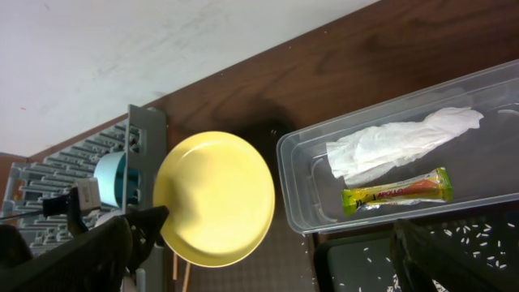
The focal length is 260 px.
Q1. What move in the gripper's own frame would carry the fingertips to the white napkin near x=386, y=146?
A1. right by 0.177 m; down by 0.081 m; forward by 0.259 m

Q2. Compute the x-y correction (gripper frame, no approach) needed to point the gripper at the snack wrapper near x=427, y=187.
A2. right by 0.217 m; down by 0.118 m

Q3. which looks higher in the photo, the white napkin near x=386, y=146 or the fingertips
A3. the white napkin near x=386, y=146

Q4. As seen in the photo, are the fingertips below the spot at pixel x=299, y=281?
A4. no

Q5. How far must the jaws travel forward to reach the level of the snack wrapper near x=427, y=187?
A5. roughly 0.212 m

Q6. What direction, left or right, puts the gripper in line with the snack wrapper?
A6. right

